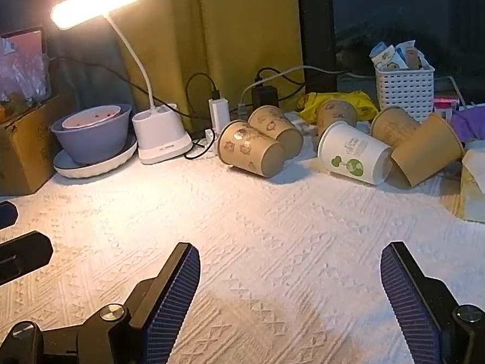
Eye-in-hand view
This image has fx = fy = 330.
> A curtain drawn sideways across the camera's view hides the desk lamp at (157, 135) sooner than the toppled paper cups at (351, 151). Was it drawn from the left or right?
Left.
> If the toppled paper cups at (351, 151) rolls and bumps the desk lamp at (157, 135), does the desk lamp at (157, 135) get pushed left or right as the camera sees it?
Left.
